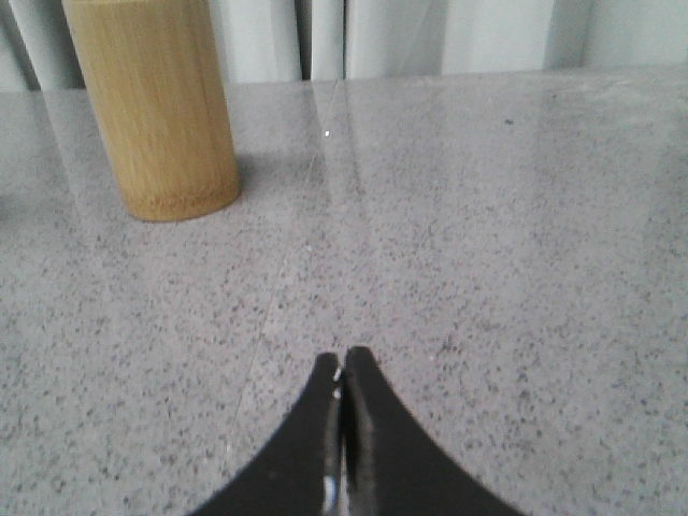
[request] need distance the bamboo holder @ 154,103 to the surface at 593,38
(in millimeters)
[reply] about 555 mm
[request] need distance the surface at 514,360 to the surface at 371,467
(in millimeters)
[reply] about 158 mm
[request] need distance the surface at 530,419 to the surface at 318,418
(in millimeters)
[reply] about 130 mm
[request] need distance the surface at 114,81 to the surface at 528,350
(in millimeters)
[reply] about 248 mm
[request] What's the range from the camera to the bamboo holder @ 154,103? (in millimeters)
[reply] about 295 mm
